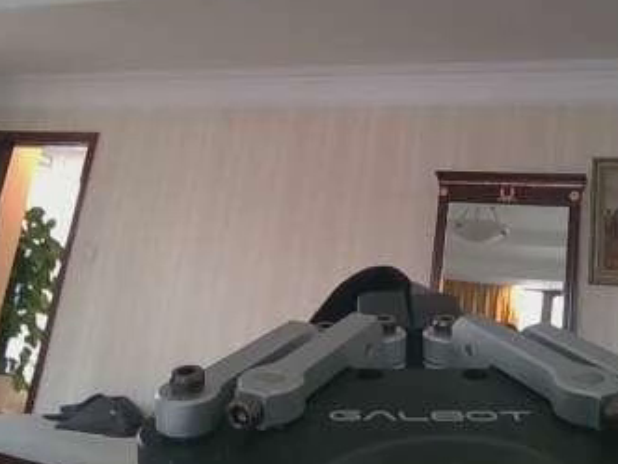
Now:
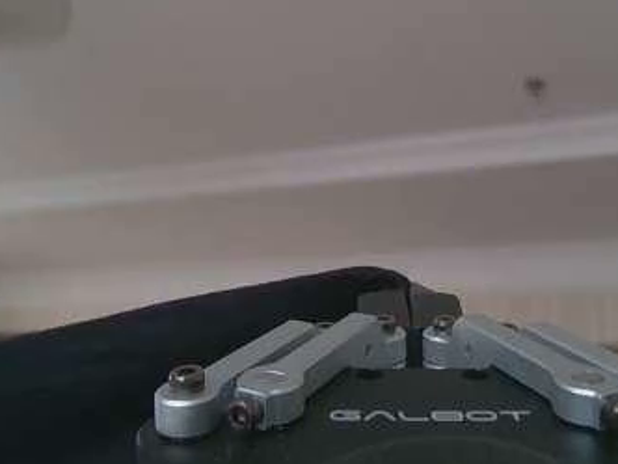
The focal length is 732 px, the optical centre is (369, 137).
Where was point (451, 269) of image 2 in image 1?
[465, 79]
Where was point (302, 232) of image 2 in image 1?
[323, 37]
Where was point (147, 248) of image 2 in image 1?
[167, 50]
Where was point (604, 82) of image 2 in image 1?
out of view
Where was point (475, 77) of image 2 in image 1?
out of view
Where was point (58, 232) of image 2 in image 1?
[78, 29]
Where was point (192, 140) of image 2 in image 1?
out of view
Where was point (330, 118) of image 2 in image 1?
out of view
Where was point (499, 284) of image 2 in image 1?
[517, 97]
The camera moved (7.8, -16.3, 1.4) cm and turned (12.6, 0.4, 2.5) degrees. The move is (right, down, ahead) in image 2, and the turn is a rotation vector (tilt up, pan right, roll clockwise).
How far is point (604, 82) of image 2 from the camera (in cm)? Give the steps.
Match in image 1: out of view, so can't triangulate
Estimated depth ≈ 263.3 cm
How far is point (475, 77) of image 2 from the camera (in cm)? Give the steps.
Match in image 1: out of view, so can't triangulate
Estimated depth ≈ 265.8 cm
